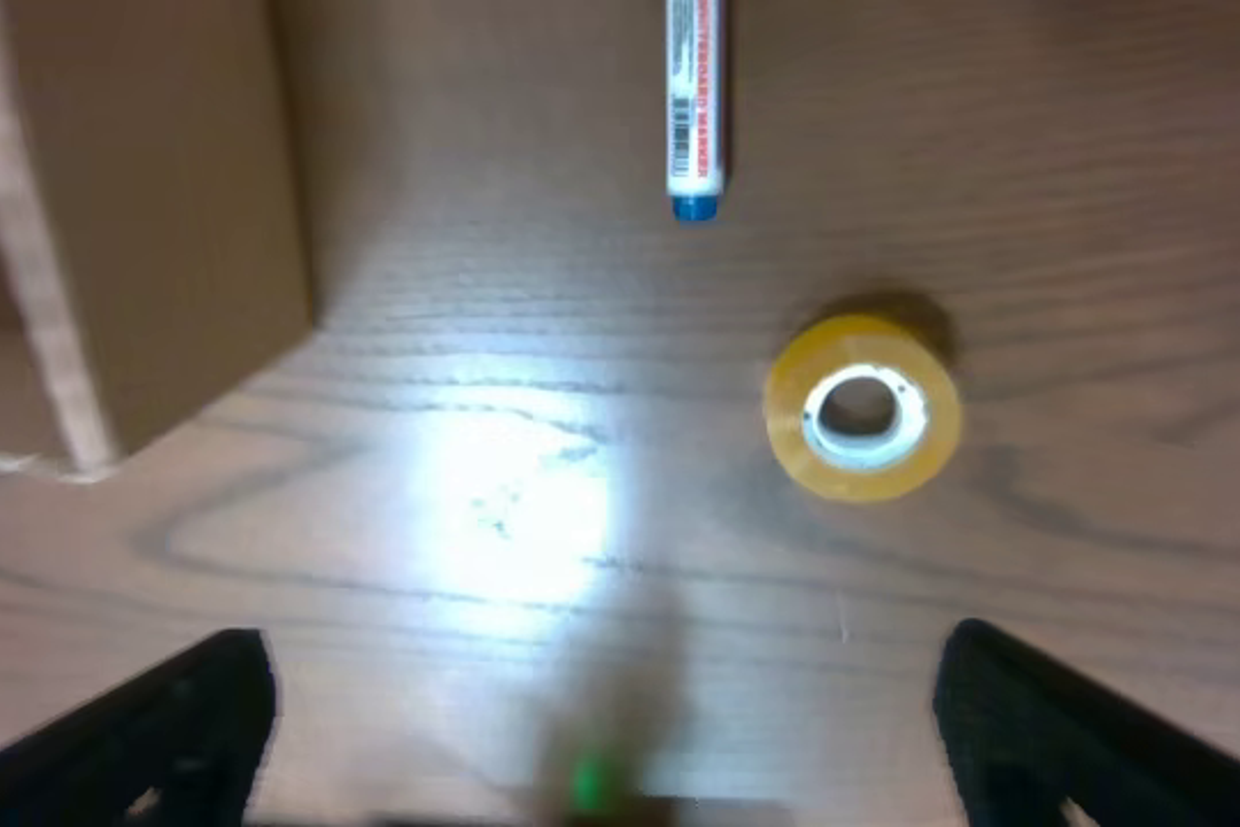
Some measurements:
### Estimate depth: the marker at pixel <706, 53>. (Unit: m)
0.187 m

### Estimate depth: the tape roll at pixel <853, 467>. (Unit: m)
0.229 m

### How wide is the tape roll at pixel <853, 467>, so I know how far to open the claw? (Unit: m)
0.054 m

